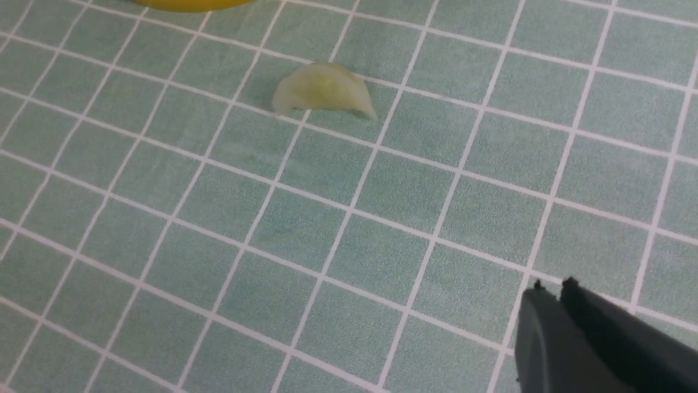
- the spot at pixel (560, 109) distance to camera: 283 millimeters
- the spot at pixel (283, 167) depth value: 303 millimeters
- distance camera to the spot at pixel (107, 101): 347 millimeters
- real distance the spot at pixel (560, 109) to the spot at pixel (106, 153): 288 millimeters
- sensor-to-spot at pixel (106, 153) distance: 332 millimeters
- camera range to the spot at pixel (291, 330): 269 millimeters
